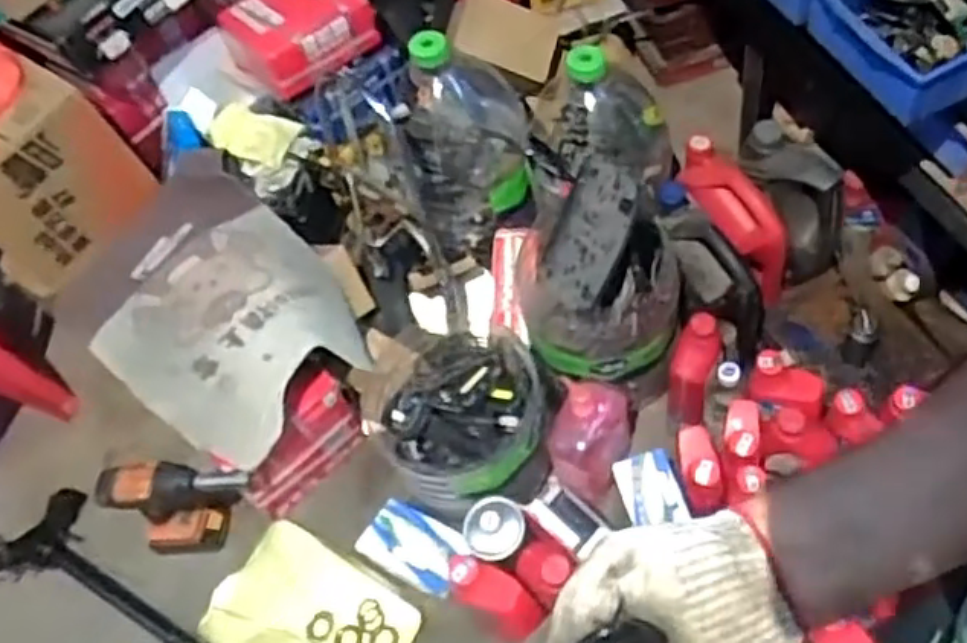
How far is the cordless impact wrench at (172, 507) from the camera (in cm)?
136.3
